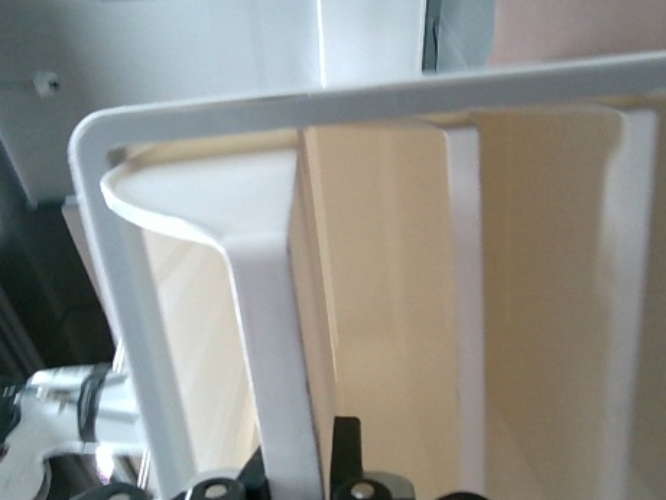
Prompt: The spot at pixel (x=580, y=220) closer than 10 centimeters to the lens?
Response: no

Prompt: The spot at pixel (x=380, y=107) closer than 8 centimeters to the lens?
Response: no

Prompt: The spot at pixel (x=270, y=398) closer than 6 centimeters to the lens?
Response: no

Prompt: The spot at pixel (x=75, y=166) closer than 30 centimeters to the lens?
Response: yes

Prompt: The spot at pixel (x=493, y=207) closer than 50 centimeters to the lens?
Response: yes

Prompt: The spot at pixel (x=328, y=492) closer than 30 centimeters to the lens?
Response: yes

